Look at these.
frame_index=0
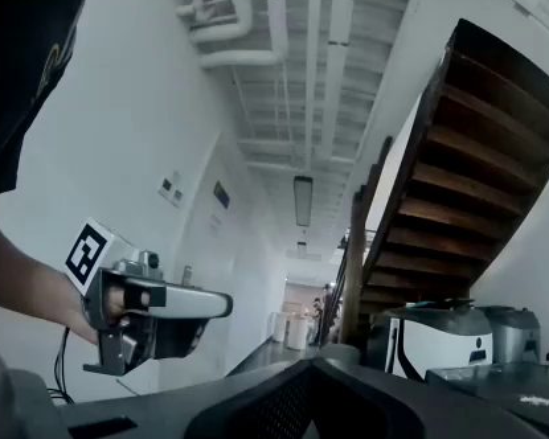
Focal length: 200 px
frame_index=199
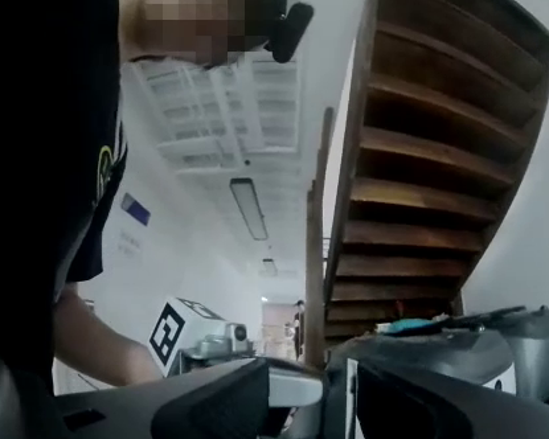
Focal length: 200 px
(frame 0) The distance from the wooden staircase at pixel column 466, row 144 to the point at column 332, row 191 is 5.8 ft.
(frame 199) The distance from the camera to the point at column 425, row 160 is 2.9 ft.
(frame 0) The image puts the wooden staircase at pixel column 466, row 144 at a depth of 3.1 ft.
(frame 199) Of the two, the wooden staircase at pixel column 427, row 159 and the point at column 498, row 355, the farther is the wooden staircase at pixel column 427, row 159.
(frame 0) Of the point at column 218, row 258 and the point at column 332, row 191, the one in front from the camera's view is the point at column 218, row 258.
